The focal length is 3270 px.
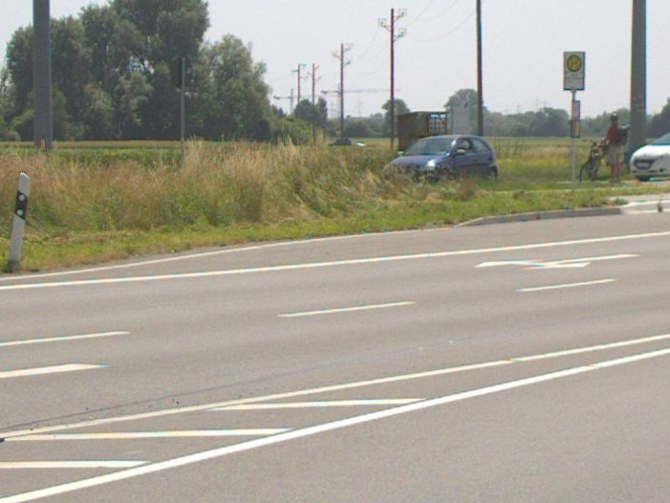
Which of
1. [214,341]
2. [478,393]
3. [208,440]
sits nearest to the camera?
[208,440]

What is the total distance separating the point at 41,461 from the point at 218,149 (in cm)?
4257

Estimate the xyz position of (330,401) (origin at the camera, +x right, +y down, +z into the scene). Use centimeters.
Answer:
(-3, 90, 1987)

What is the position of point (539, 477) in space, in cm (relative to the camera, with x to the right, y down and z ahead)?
(98, 108, 1572)

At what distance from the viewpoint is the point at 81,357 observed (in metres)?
22.6

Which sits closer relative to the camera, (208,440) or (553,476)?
(553,476)

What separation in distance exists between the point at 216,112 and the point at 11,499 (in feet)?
154

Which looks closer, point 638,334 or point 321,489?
point 321,489

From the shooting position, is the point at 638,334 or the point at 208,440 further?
the point at 638,334

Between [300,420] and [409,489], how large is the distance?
11.3ft

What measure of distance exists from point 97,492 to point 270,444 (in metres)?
2.47

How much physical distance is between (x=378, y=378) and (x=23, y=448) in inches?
214

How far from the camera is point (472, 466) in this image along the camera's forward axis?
16.1 m

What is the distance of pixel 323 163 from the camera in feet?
177

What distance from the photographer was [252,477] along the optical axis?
1530cm

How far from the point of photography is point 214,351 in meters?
23.5

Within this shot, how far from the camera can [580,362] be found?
2360 cm

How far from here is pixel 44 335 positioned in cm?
2464

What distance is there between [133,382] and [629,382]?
3449 mm

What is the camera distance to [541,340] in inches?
1032

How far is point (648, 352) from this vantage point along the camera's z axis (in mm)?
25043

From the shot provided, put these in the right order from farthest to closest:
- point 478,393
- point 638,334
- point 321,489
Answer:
point 638,334, point 478,393, point 321,489

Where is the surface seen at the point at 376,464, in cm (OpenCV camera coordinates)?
(20, 104, 1614)
